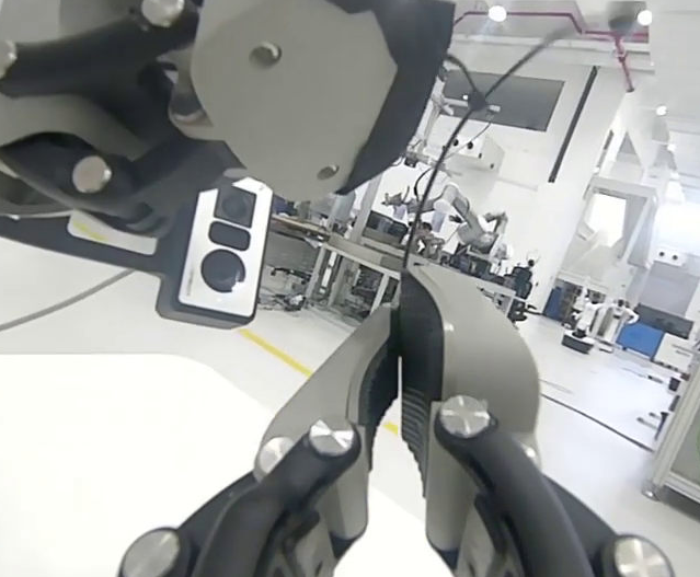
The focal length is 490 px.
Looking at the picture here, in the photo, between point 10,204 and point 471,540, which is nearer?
point 471,540

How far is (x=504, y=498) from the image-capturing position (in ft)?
0.232

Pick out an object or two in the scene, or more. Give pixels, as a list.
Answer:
- zip tie (460,124)

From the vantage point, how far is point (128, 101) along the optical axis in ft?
0.343

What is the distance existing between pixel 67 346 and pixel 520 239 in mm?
5201

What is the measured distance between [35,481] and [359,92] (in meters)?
0.419

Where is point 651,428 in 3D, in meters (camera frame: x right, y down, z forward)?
(2.654, 1.233, 3.985)

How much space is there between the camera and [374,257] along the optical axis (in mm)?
4184

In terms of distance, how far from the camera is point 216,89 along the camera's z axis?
9.5 centimetres

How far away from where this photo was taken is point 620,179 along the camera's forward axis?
229.44 inches

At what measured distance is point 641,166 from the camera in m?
5.729

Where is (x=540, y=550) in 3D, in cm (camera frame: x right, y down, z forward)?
(2.6, 3.6, 6.3)

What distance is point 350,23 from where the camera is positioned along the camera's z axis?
0.300 ft

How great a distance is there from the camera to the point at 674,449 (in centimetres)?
264.9

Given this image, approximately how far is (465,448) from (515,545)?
0.056 feet

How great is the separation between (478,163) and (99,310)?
489.8 centimetres

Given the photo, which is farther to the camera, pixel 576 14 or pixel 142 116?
pixel 576 14

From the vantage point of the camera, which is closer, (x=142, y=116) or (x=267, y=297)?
(x=142, y=116)
